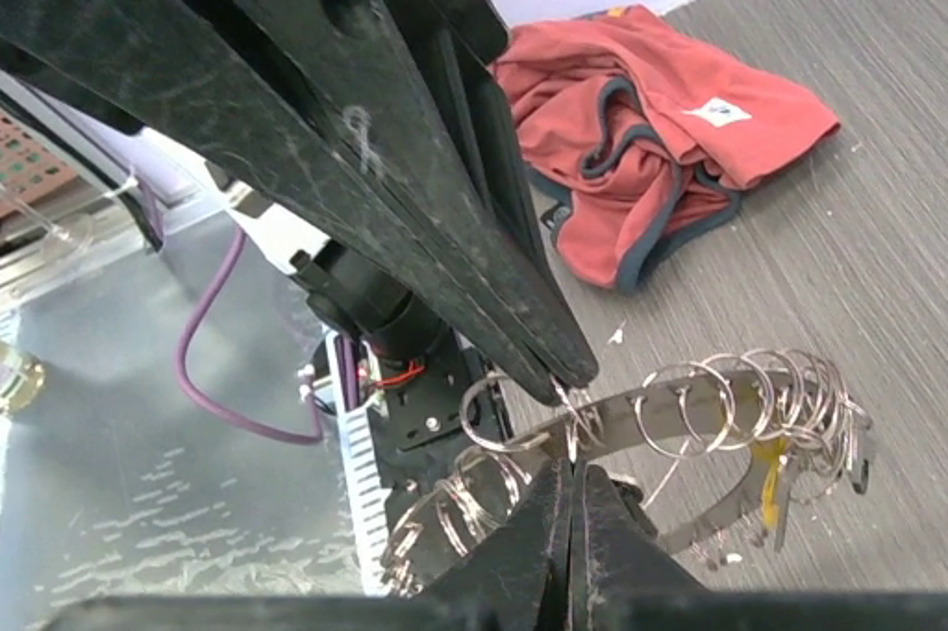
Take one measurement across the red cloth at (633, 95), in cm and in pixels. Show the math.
Physical span ≈ 20.9 cm
Endpoints: (579, 20), (724, 221)
Span in the image = √((724 - 579)² + (221 - 20)²) = 248 px
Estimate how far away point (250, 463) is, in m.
0.60
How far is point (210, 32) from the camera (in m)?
0.11
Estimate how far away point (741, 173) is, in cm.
53.0
